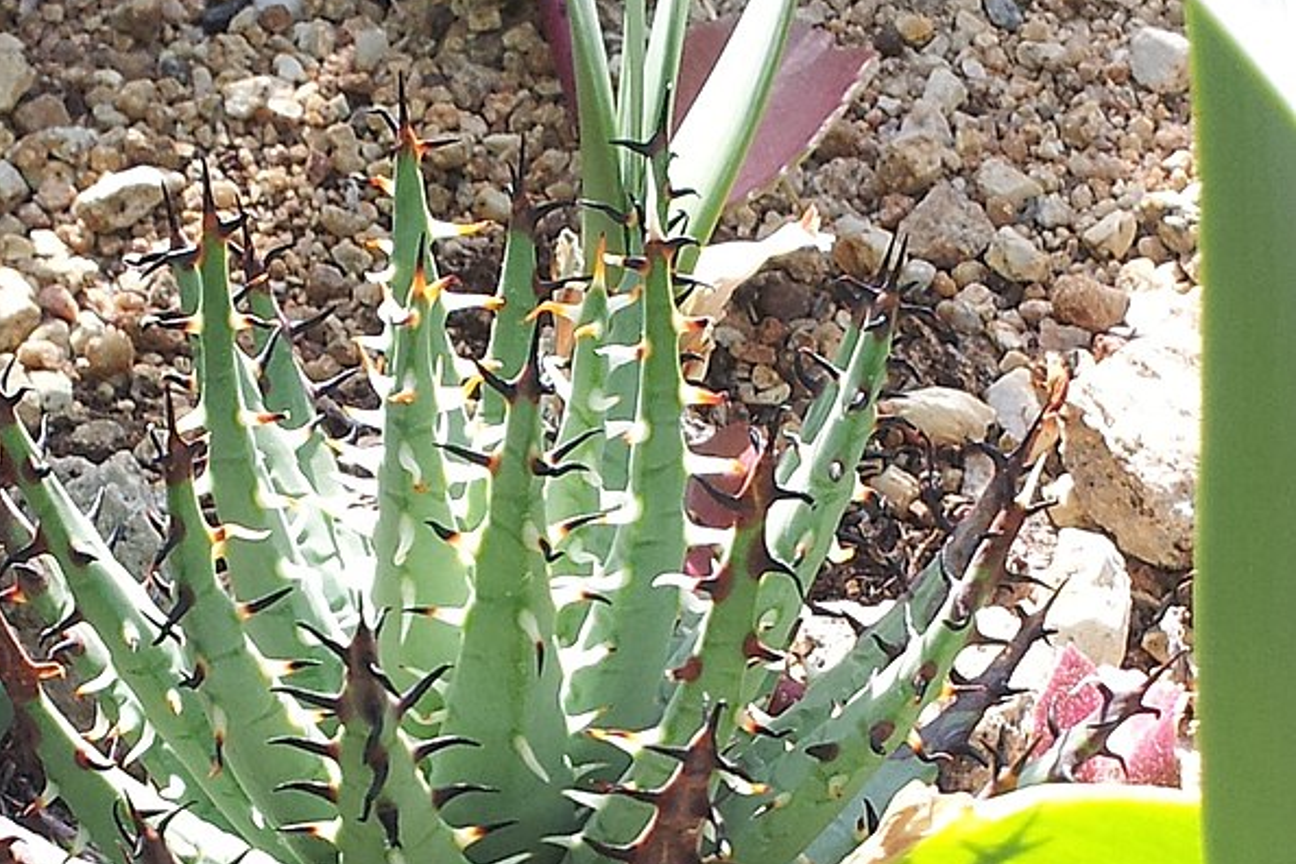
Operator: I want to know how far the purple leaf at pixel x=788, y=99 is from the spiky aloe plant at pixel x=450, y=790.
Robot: 32.2 cm
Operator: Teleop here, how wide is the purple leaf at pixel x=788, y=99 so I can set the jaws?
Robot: 3.5 cm
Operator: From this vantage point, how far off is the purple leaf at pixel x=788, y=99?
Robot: 68.1 cm
